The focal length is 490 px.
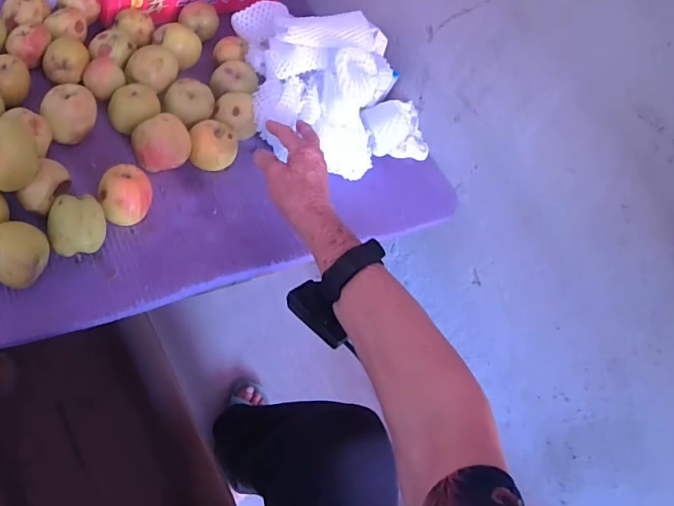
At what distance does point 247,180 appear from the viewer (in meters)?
0.588

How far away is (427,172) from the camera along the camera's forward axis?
80.1 centimetres

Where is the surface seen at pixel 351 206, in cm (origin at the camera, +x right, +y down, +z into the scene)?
(2.0, -6.2, 66.0)

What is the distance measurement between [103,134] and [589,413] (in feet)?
2.643

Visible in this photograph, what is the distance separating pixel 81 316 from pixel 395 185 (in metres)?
0.486

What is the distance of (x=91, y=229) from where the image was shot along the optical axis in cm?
41.1

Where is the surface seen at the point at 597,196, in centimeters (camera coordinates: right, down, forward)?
(38.5, -7.1, 63.9)

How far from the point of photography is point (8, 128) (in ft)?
1.164

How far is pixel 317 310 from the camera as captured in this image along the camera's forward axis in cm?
46.0

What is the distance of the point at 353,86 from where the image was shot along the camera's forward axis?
594 mm

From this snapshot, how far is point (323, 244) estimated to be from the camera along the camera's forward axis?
0.449 m

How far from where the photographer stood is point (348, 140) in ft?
2.174

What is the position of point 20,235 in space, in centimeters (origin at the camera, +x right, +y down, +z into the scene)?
(-26.7, -1.2, 35.9)

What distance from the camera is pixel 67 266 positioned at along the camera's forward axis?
42.0cm
